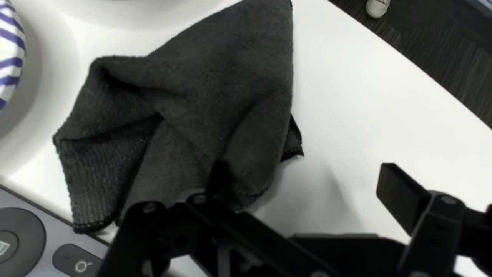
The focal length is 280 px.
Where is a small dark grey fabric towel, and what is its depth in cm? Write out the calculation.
Location: (192, 95)
Edges: (56, 132), (291, 97)
Size in the image = √((291 − 56)² + (132 − 97)²) = 238 px
Real size ≈ 13.7 cm
Depth = focal length × real size / size in the image = 280 × 13.7 / 238 = 16.1 cm
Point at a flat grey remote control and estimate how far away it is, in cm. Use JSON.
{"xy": [42, 242], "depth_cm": 14.3}
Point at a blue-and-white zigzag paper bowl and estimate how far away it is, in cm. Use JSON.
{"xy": [11, 58], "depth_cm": 14.5}
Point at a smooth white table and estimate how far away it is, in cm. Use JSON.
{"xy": [346, 69], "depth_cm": 24.5}
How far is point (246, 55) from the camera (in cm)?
18.4
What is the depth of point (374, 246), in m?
0.091
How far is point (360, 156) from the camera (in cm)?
21.8
